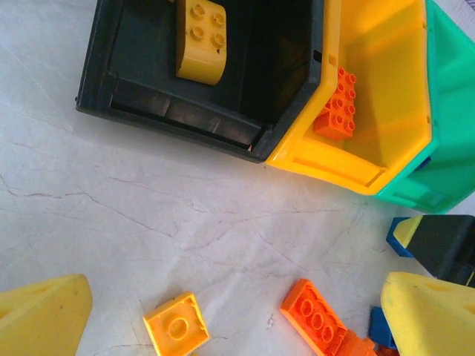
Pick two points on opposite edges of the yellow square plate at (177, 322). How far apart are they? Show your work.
Physical size ≈ 3.2 cm
Opposite edges: (151, 338), (202, 317)
Size in pixels = √((202 − 151)² + (338 − 317)²) = 55 px
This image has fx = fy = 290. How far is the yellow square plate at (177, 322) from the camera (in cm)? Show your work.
Depth = focal length × physical size ÷ size in pixels = 290 × 3.2 ÷ 55 = 16.9 cm
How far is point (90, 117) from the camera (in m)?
0.177
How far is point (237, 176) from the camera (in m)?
0.226
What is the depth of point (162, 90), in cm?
15.7
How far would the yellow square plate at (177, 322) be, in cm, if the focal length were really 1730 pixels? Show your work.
Depth = focal length × physical size ÷ size in pixels = 1730 × 3.2 ÷ 55 = 100.7 cm
